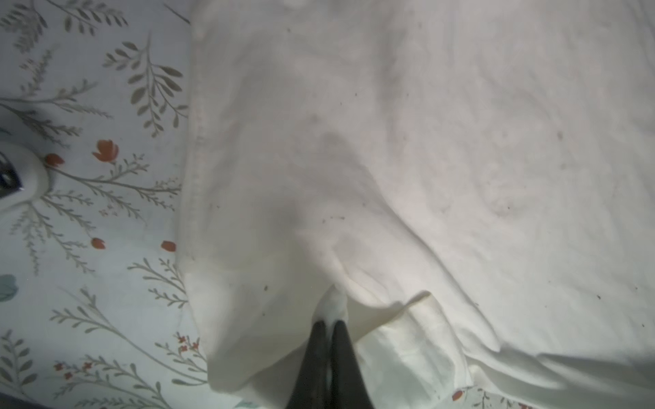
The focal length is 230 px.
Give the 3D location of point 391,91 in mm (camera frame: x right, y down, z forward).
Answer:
(45, -74, 161)

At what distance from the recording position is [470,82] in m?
0.174

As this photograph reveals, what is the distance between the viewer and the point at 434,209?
17.4 centimetres

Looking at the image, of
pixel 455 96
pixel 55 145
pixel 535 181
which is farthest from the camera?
pixel 535 181

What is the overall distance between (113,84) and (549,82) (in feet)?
1.022

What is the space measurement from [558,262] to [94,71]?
364 mm

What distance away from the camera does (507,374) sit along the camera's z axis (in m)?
0.195

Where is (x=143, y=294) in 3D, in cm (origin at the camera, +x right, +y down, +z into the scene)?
(-11.2, 5.1, 14.0)

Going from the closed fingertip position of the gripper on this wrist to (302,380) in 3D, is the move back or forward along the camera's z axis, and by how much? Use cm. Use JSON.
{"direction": "back", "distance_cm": 2.9}

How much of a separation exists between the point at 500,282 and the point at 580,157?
127 mm

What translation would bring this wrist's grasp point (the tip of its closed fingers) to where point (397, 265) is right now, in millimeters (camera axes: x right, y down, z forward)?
(51, -10, 72)

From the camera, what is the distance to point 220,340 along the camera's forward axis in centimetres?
15.0

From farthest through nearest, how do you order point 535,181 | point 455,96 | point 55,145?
point 535,181
point 455,96
point 55,145

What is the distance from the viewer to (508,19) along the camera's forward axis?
6.98 inches

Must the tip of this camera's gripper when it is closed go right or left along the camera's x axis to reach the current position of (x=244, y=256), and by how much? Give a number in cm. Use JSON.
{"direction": "left", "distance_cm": 5.4}

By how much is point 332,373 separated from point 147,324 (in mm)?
133

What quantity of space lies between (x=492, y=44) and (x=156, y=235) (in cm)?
26.8

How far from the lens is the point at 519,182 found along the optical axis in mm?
190

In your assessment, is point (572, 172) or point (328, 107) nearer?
point (328, 107)

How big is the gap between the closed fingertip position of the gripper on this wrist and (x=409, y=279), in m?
0.096

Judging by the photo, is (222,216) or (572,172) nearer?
(222,216)

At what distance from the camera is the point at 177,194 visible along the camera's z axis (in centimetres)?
14.0

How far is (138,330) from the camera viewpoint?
0.141m

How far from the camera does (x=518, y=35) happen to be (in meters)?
0.180

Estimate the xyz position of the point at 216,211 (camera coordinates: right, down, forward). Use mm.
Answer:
(-70, 4, 144)

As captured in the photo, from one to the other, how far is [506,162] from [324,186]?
0.498 feet

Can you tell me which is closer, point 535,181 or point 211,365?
point 211,365
